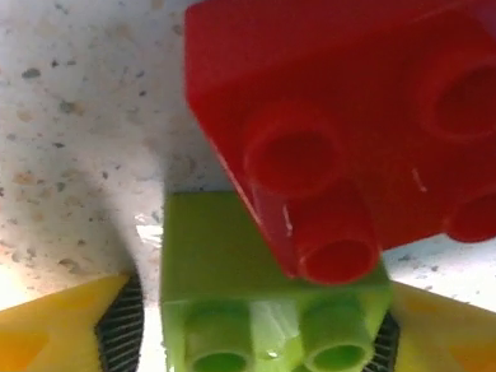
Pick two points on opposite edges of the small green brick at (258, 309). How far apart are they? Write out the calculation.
Real size: about 3.1 cm
Endpoints: (162, 309), (385, 309)
Size in pixels = 385 - 162 = 223 px
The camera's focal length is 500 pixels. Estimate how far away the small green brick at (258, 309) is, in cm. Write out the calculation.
Distance = focal length * real size / size in pixels = 500 * 3.1 / 223 = 7.0 cm
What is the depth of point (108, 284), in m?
0.083
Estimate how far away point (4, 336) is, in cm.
6.8
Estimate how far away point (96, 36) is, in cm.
6.1
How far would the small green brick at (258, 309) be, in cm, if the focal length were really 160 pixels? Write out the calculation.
Distance = focal length * real size / size in pixels = 160 * 3.1 / 223 = 2.2 cm
